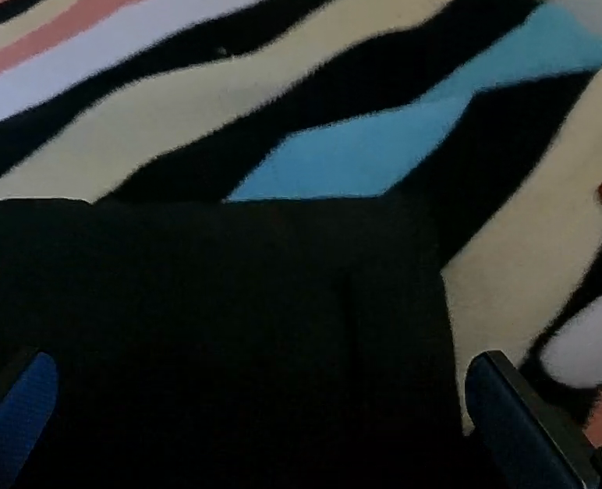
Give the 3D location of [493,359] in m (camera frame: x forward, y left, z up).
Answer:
(0.105, -0.046, -0.027)

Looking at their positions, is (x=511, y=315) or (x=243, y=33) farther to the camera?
(x=243, y=33)

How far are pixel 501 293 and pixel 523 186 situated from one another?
4.4cm

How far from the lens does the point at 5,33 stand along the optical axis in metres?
0.26

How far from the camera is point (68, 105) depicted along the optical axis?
0.21 metres

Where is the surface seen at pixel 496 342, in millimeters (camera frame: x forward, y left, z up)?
(139, -61, -31)

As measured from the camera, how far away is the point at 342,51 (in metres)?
0.21

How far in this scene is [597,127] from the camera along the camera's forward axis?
16.7 centimetres

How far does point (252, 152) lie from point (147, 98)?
61 mm

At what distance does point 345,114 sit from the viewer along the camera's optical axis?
7.63 inches

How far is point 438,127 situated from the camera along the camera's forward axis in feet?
0.60

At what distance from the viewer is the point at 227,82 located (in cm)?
20.9

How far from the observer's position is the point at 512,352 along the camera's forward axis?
136 mm

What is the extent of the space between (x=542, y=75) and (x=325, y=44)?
0.339 ft

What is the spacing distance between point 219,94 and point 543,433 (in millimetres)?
184

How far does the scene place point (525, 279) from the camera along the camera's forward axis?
14.8cm

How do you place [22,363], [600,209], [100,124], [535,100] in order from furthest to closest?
[100,124] > [535,100] > [600,209] > [22,363]

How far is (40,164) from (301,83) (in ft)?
0.41

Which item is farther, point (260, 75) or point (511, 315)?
point (260, 75)

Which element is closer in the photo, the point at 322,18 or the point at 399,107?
the point at 399,107

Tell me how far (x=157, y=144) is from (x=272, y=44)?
76 mm

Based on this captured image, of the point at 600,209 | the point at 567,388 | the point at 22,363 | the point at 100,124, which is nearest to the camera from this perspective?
the point at 22,363

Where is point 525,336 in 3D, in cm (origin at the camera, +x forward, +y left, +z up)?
(13.8, -7.1, -3.0)
